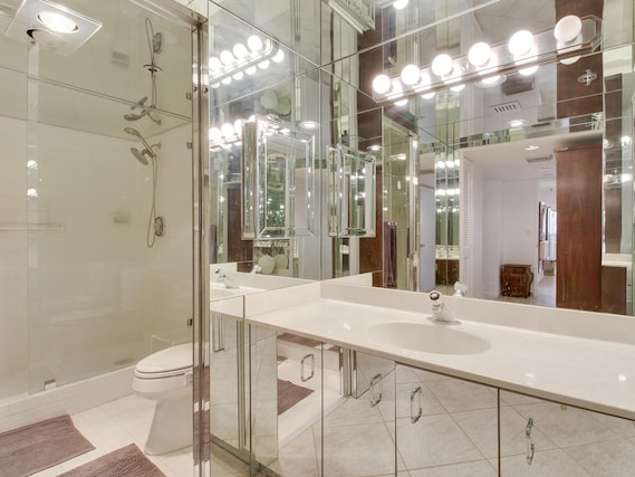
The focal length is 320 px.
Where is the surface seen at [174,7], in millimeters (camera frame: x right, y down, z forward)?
(-628, -1022, 1441)

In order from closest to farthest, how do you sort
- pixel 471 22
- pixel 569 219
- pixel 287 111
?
pixel 569 219, pixel 471 22, pixel 287 111

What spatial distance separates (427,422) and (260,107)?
167cm

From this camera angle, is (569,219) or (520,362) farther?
(569,219)

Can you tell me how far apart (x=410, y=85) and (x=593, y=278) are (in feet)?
4.26

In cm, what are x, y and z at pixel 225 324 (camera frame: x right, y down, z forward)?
(-45, 43, 160)

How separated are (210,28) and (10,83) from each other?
1.19m

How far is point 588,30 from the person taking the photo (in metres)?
1.28

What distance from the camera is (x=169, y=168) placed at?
68.3 inches

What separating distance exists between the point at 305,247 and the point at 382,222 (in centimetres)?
51

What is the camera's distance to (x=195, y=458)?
1.57 meters

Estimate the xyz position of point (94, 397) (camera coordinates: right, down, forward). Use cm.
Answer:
(-124, 89, 185)

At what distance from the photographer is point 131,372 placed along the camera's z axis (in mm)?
1826

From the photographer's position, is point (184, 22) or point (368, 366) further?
point (184, 22)

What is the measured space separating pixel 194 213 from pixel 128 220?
2.07 ft

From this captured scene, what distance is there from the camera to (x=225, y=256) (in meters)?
1.64

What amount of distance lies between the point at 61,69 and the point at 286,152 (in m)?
1.26

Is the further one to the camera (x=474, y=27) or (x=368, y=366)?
(x=474, y=27)

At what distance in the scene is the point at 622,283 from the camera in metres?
1.22

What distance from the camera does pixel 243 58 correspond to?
173cm

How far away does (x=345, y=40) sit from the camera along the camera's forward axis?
203 cm

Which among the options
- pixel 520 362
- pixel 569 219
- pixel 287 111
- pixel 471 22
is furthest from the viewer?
pixel 287 111

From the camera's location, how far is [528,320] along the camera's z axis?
4.50 feet
